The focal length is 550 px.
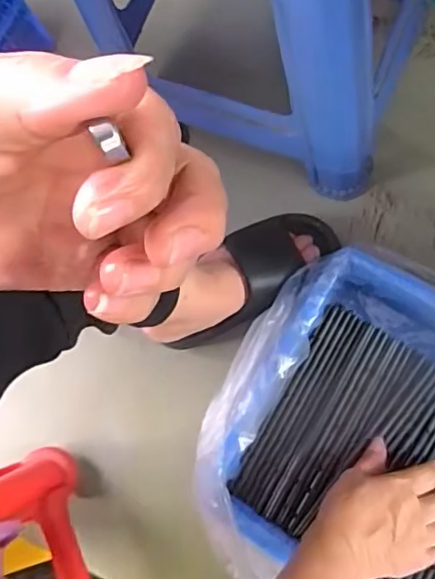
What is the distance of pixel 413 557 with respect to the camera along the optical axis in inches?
19.57

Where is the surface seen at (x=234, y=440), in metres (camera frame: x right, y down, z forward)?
(0.024, 0.150, 0.593)

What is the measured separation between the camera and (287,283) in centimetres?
64.4

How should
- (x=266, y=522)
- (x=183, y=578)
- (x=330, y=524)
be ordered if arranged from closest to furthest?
(x=330, y=524) → (x=266, y=522) → (x=183, y=578)

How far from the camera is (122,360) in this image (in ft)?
2.45

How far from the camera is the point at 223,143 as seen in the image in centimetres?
76.2

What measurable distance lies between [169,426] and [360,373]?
253 millimetres

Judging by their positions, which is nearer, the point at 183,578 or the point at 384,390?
the point at 384,390

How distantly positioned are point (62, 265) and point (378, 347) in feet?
1.54

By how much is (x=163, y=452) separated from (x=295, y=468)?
0.18m

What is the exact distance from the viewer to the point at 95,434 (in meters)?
0.74

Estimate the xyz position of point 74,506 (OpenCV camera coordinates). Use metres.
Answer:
(-0.156, 0.247, 0.731)

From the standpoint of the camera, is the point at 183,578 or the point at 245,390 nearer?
the point at 245,390

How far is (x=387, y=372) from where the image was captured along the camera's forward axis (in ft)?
1.98

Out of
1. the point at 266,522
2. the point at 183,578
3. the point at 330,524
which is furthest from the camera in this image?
the point at 183,578

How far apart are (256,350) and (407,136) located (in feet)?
1.25

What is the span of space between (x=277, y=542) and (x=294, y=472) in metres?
0.07

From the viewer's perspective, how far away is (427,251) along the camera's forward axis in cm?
69.1

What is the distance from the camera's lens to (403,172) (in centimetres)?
72.7

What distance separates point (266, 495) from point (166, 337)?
0.20 m

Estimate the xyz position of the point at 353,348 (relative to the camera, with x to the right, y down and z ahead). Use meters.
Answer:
(0.157, 0.065, 0.615)

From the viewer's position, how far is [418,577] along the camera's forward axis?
0.56 metres

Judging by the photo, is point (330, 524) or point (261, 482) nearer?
point (330, 524)
